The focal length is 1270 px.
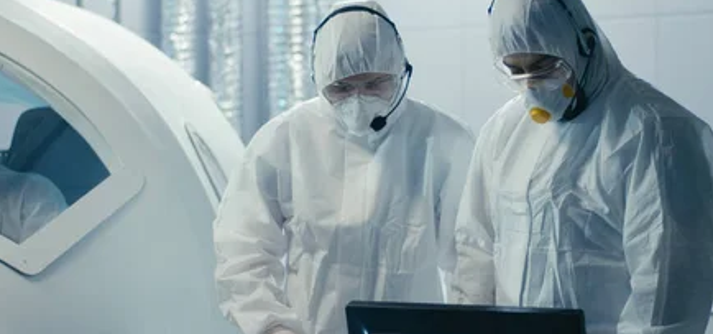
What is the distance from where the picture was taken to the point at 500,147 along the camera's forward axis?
272 centimetres

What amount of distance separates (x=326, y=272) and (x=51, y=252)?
63 centimetres

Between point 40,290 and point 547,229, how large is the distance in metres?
1.16

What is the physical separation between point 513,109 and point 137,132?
1.03 meters

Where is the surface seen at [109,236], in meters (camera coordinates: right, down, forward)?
(-0.59, 0.17, 3.05)

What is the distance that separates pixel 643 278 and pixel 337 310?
812 mm

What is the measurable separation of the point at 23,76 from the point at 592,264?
149cm

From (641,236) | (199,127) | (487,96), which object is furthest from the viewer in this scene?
(487,96)

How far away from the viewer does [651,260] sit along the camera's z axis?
2286mm

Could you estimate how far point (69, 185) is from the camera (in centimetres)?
313

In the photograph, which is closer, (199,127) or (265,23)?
(199,127)

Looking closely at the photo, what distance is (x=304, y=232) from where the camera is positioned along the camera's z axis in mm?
2930

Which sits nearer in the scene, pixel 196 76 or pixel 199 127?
pixel 199 127

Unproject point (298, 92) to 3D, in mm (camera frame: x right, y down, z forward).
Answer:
(-278, -353, 6051)

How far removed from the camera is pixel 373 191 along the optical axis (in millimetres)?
2918

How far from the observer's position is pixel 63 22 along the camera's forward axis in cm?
341

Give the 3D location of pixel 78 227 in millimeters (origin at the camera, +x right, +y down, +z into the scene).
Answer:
(-655, 143, 2994)

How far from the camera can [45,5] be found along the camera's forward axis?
11.4ft

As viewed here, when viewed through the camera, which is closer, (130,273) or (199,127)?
(130,273)

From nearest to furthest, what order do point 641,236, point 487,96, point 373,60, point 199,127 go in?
1. point 641,236
2. point 373,60
3. point 199,127
4. point 487,96

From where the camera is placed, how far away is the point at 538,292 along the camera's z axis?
2559mm

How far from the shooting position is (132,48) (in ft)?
12.4

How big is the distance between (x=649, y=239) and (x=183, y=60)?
14.2 feet
